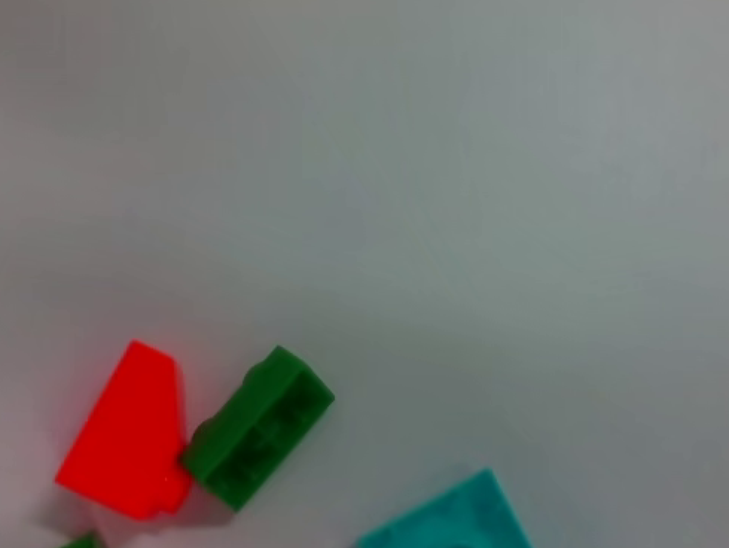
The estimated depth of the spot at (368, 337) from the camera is 8.0 in.
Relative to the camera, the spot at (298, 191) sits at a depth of 8.2 in.
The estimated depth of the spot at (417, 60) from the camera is 8.6 in.
